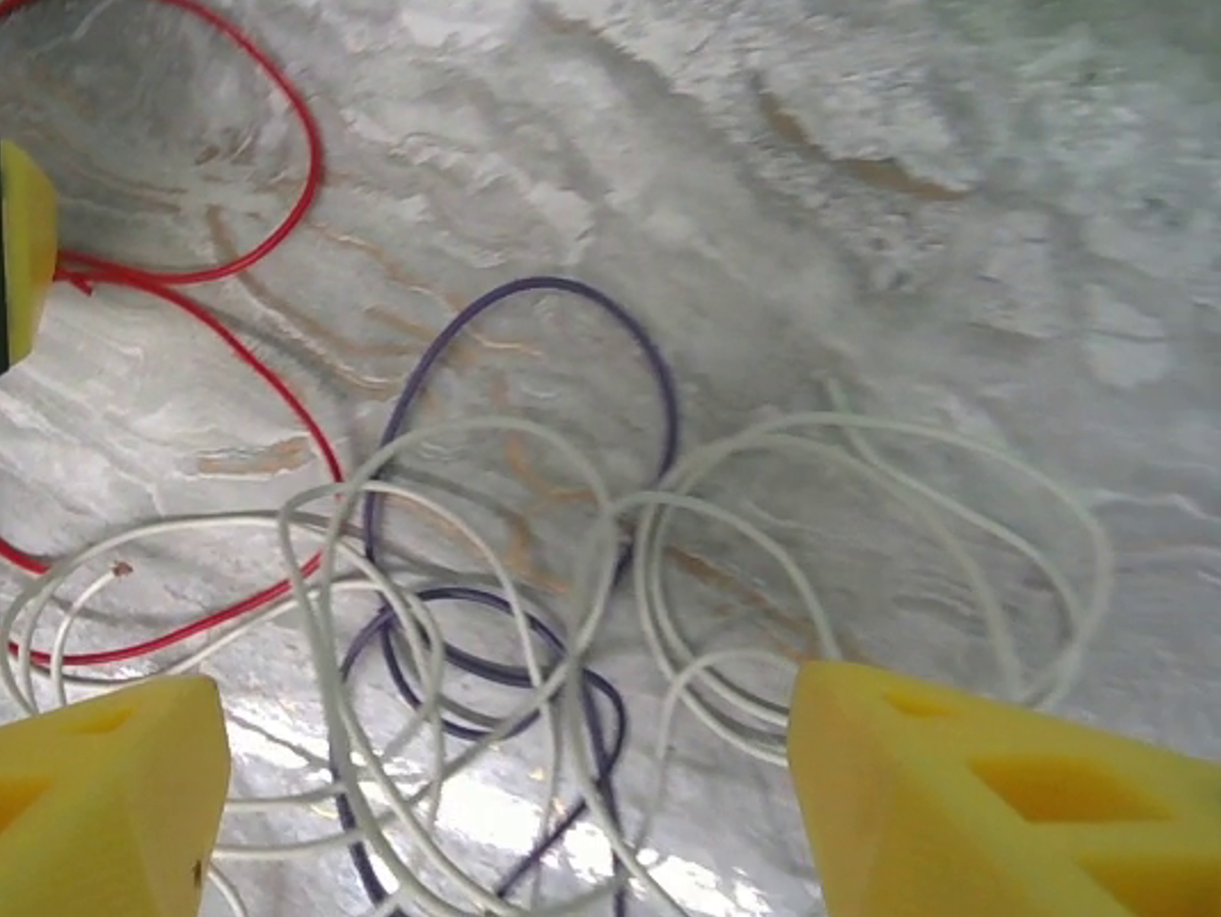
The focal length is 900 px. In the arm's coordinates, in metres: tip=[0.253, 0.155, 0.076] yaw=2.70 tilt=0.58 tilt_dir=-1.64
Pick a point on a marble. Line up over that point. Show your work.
Marble: at (705, 69)
Going straight down, the gripper lands at: (589, 613)
Gap right in the picture ≈ 0.024 m
Gap up in the picture ≈ 0.093 m
Picture right, in the arm's axes = (cos(yaw), sin(yaw)) = (cos(2.70), sin(2.70)) = (-0.904, 0.427)
Picture up, in the arm's axes = (-sin(yaw), cos(yaw)) = (-0.427, -0.904)
Move = gap right × picture right + gap up × picture up = 0.024 × (-0.904, 0.427) + 0.093 × (-0.427, -0.904) = (-0.061, -0.074) m
Target = tip + move = (0.253, 0.155) + (-0.061, -0.074) = (0.192, 0.081) m
Length of the move = √((-0.061)² + (-0.074)²) = 0.096 m
Lined up before moving (within 0.02 m)? 0.096 ≥ 0.02, so no
